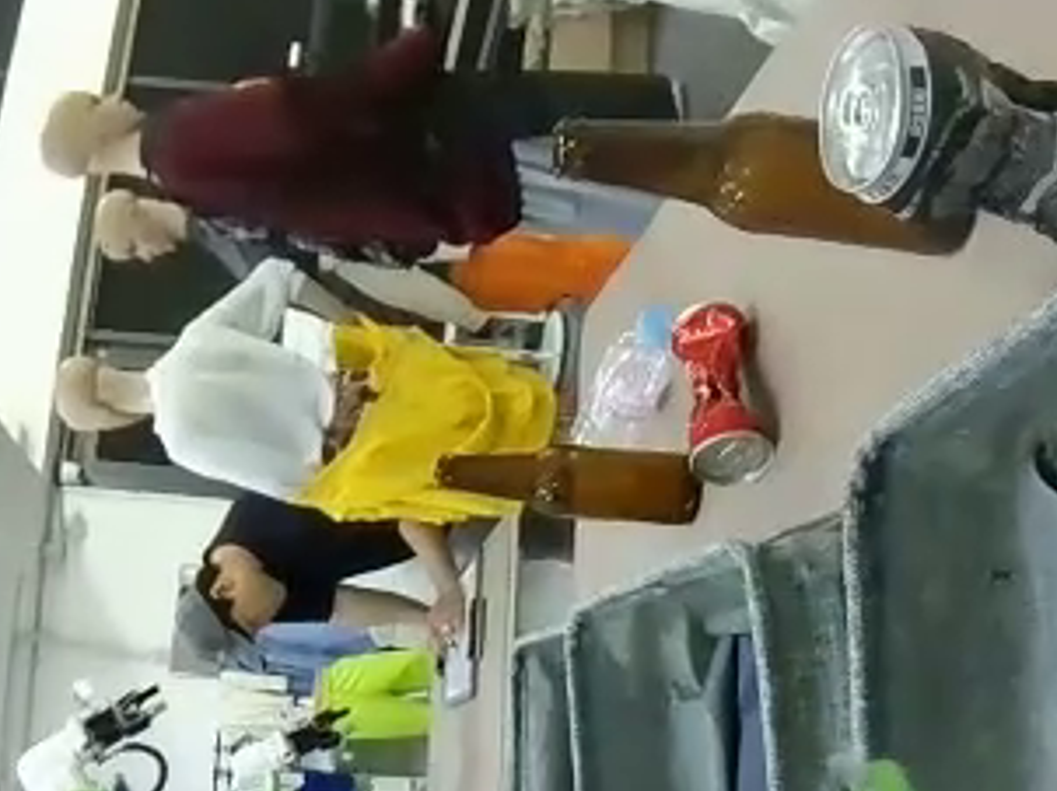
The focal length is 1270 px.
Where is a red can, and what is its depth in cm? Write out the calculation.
Location: (733, 442)
Edge pixels: (709, 302), (737, 481)
Size in pixels = sqrt((737 - 709)**2 + (481 - 302)**2) = 181 px
Real size ~ 12.1 cm
Depth = focal length * real size / size in pixels = 1270 * 12.1 / 181 = 84.9 cm
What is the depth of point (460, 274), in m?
3.17
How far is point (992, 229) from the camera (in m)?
0.52
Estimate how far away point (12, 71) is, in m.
5.43
